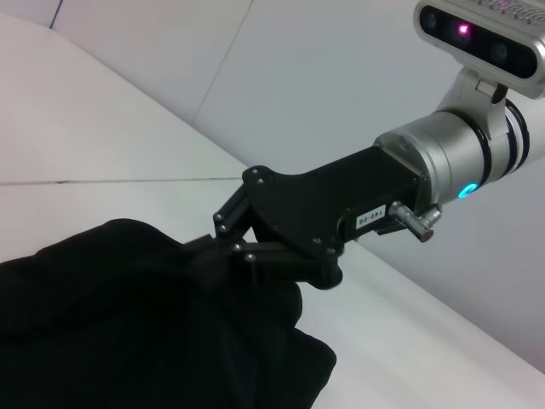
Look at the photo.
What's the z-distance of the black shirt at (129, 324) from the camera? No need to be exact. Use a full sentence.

From the lens, the black shirt at (129, 324) is about 341 millimeters away.

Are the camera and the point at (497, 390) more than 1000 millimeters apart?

no

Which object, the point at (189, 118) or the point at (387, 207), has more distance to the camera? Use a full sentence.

Ranking the point at (189, 118) and the point at (387, 207) by depth, the farther comes out as the point at (189, 118).

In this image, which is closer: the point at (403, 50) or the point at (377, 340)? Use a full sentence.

Weighing the point at (403, 50) against the point at (377, 340) for camera distance, the nearer is the point at (377, 340).

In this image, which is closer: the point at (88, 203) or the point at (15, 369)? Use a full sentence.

Comparing the point at (88, 203) and the point at (15, 369), the smaller distance from the camera belongs to the point at (15, 369).

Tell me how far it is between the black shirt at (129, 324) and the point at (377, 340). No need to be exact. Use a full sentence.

From the black shirt at (129, 324) to the point at (377, 340) it is 324 millimeters.

